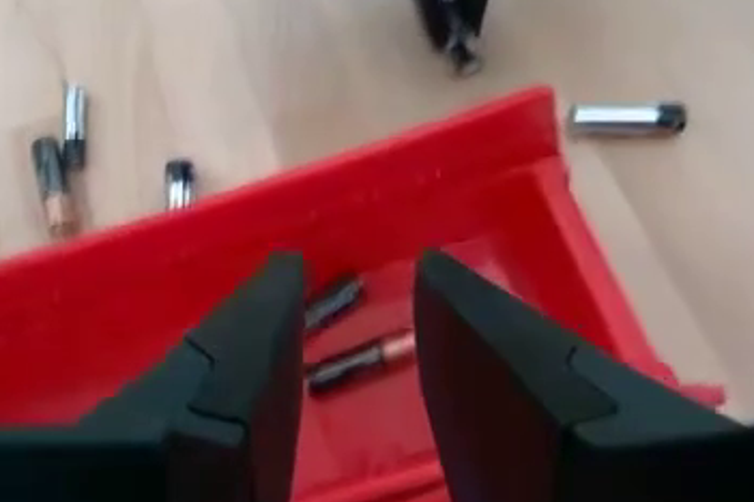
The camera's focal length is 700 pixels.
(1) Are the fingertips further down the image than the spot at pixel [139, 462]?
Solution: No.
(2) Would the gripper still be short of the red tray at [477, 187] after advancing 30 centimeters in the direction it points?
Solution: no
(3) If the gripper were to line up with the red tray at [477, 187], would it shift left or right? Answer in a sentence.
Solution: Relative to the gripper, the red tray at [477, 187] is on the right.
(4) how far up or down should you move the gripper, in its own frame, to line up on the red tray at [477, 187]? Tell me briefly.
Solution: Move the gripper 4.7 centimeters down.
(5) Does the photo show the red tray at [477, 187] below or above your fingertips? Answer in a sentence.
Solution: The red tray at [477, 187] appears above the fingertips in the photo.
